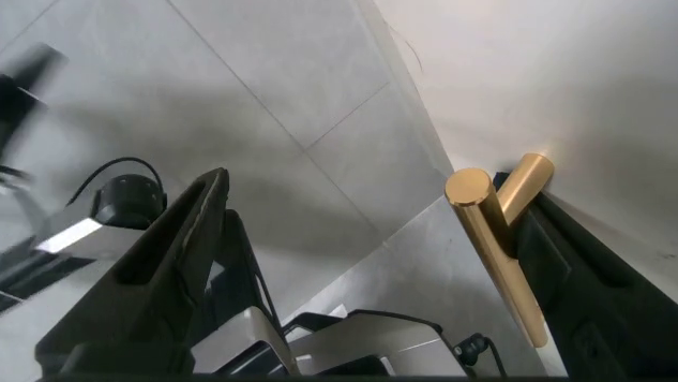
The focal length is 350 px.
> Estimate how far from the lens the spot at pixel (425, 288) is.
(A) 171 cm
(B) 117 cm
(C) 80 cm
C
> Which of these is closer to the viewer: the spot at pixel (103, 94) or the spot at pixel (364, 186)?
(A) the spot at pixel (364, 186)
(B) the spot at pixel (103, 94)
B
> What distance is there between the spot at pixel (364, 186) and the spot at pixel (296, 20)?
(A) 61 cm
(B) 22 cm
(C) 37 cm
C
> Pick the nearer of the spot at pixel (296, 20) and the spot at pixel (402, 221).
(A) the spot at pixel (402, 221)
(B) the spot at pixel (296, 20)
B
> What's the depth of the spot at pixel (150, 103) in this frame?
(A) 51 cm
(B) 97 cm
A
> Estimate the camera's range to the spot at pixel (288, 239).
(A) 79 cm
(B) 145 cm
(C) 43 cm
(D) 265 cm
A
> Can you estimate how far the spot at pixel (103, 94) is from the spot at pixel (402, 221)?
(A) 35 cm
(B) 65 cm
B
